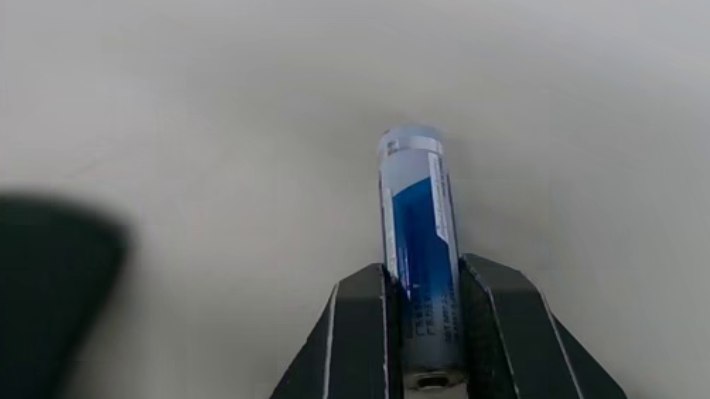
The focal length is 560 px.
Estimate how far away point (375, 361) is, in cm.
6.6
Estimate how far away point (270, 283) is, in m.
0.109
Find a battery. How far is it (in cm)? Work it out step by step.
Location: (419, 239)
Edges: (385, 261), (458, 252)
Size in pixels = sqrt((458 - 385)**2 + (261 - 252)**2) = 74 px
Physical size ~ 1.2 cm
Distance from the camera = focal length * physical size / size in pixels = 560 * 1.2 / 74 = 9.1 cm
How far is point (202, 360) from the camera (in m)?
0.102
